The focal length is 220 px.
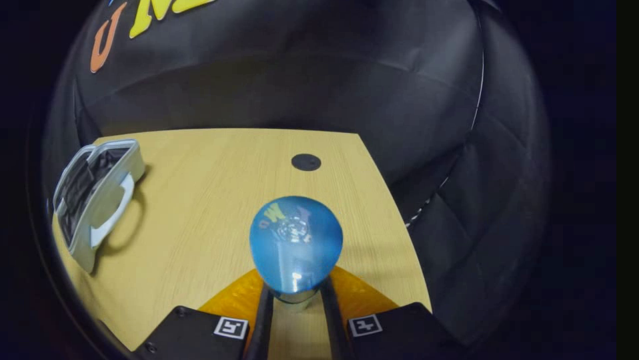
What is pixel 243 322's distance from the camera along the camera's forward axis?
68mm

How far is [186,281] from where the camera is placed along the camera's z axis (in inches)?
7.39

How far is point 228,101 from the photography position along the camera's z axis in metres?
0.45

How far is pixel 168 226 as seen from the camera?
0.805ft

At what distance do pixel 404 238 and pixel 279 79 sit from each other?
434mm

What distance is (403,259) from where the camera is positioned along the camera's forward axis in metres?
0.25

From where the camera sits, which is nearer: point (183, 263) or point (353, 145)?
point (183, 263)

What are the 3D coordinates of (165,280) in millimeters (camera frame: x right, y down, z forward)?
(-186, 148, 178)

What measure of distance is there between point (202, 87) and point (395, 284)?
1.917 ft

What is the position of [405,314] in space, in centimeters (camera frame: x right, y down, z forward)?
(4.1, 7.0, 7.1)

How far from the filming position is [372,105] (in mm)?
473

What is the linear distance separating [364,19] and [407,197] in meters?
0.66

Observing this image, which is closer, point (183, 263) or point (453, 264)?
point (183, 263)

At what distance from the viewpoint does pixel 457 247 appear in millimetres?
581

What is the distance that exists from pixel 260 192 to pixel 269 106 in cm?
26.3

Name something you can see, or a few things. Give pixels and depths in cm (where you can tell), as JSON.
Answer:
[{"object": "blue-capped teal bottle", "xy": [296, 242], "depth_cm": 8.1}, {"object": "suitcase", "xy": [96, 192]}]

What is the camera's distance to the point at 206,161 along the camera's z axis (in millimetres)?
377

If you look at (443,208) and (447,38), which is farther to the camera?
(443,208)
